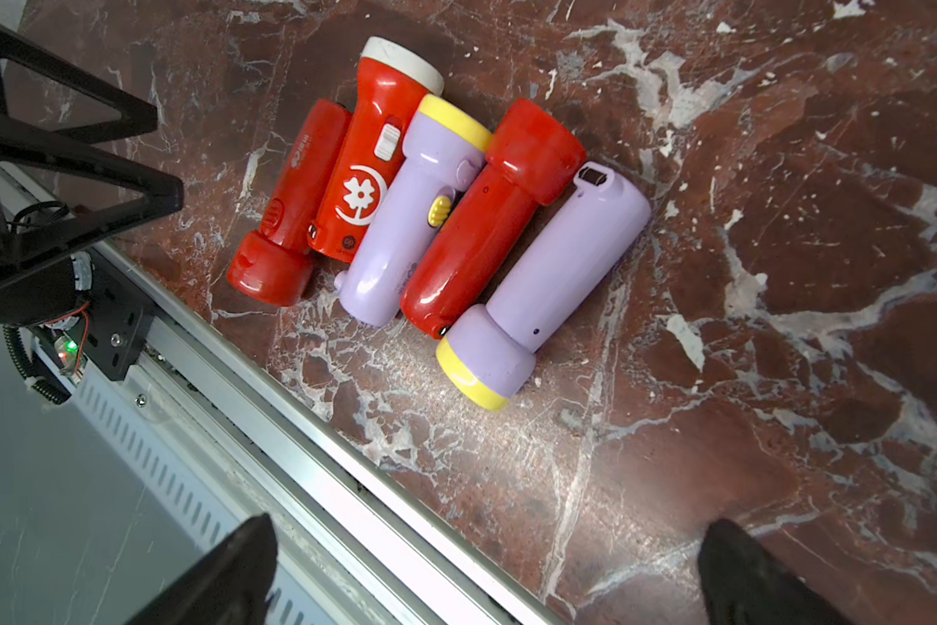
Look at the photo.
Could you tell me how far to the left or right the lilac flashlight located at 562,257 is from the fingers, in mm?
right: 35 mm

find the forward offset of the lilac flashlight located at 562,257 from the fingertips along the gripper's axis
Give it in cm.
~12.5 cm

